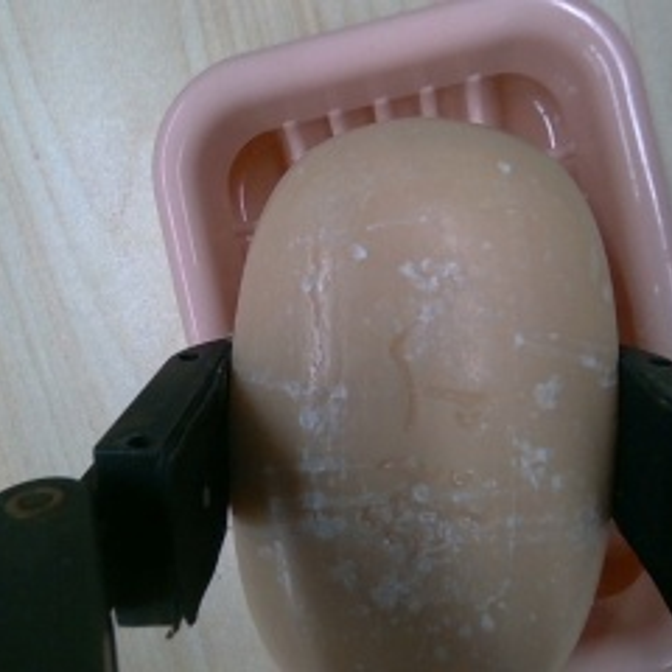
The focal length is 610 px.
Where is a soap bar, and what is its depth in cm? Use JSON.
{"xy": [424, 340], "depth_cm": 6.8}
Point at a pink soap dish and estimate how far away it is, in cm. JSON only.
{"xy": [519, 65], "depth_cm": 9.7}
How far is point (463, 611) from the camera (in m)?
0.07
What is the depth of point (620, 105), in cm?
9.5
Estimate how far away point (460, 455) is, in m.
0.07
